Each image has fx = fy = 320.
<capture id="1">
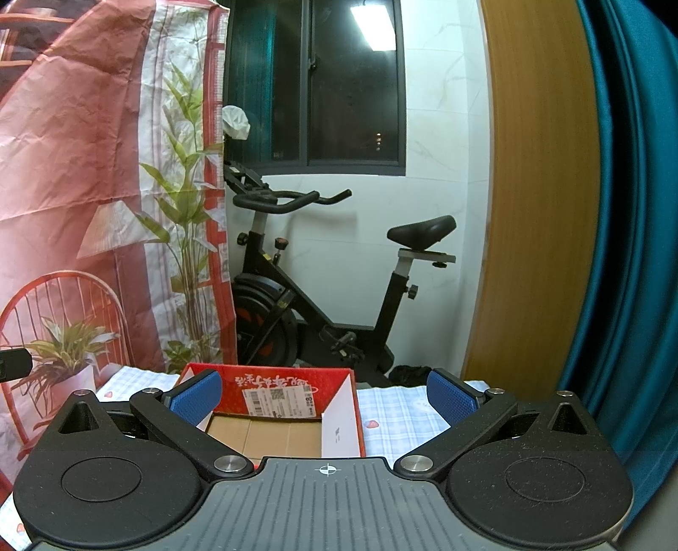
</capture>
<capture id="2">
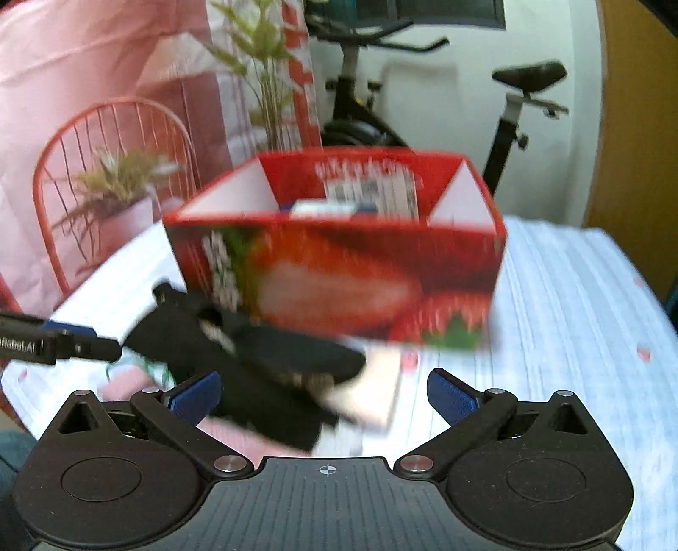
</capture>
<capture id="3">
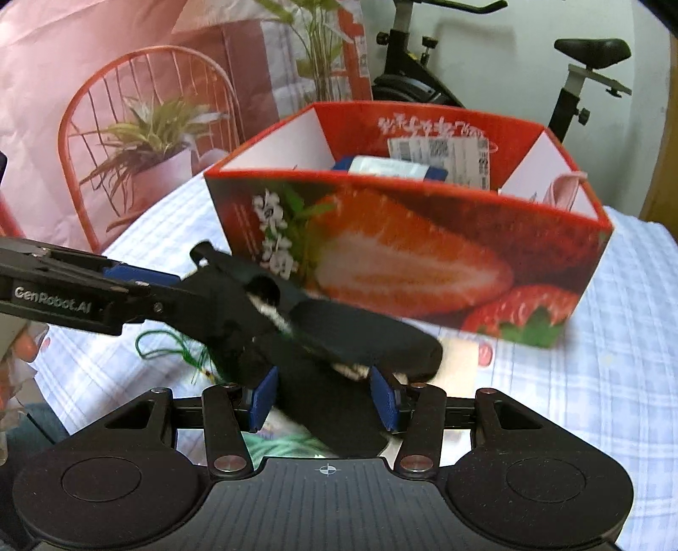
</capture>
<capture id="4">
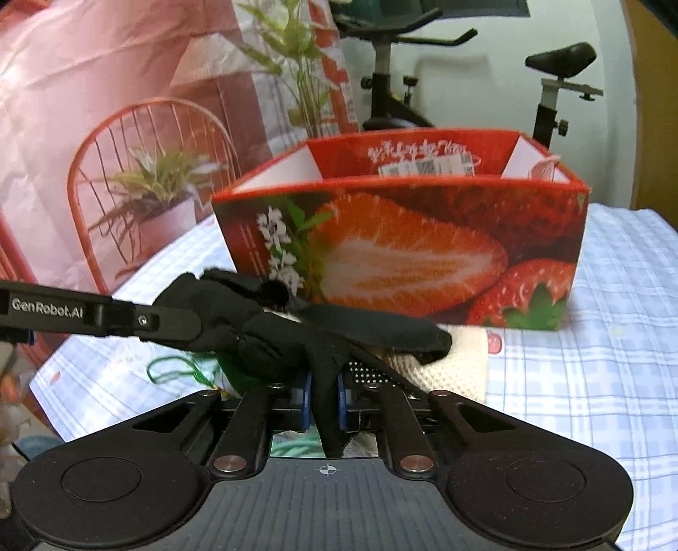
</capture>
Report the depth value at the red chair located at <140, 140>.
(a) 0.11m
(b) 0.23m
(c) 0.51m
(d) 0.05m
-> c
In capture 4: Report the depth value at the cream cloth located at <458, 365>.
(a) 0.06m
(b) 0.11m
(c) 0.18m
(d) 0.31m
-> c
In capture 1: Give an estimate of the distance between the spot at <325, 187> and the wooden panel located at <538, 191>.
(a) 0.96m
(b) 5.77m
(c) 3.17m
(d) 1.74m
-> a
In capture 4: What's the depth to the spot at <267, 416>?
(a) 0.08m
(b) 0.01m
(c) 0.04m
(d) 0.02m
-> a
